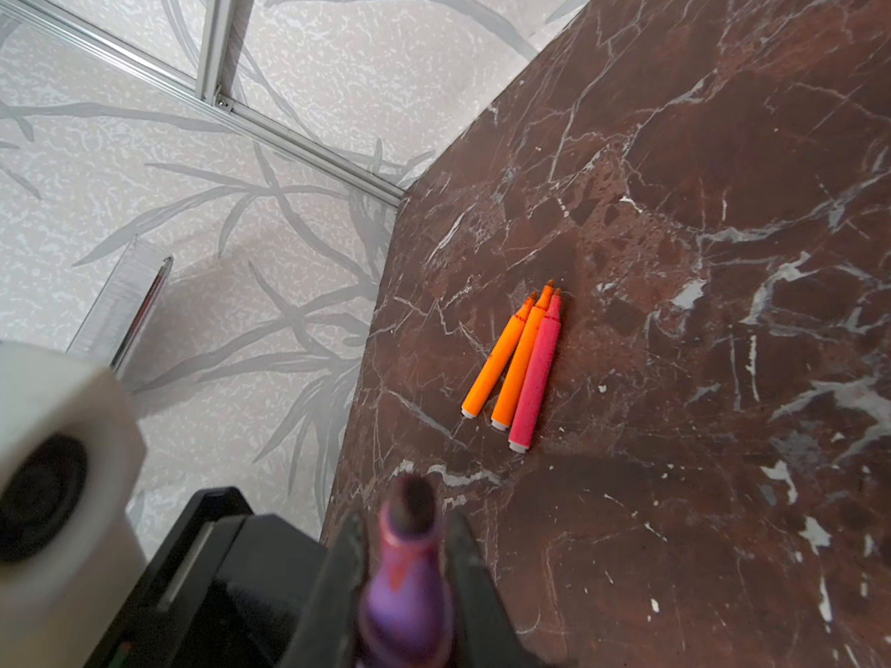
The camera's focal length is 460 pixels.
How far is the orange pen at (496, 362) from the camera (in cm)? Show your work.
Physical size ≈ 12.1 cm
Edge pixels: (466, 417), (535, 294)
Size in the image = √((535 - 466)² + (417 - 294)²) = 141 px
Distance from the camera = focal length × physical size / size in the image = 460 × 12.1 / 141 = 39.5 cm
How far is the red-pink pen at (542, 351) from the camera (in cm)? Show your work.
Physical size ≈ 12.1 cm
Edge pixels: (516, 451), (558, 292)
Size in the image = √((558 - 516)² + (451 - 292)²) = 164 px
Distance from the camera = focal length × physical size / size in the image = 460 × 12.1 / 164 = 33.9 cm
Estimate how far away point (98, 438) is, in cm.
8.5
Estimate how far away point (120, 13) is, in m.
0.717
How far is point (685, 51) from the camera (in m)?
0.349
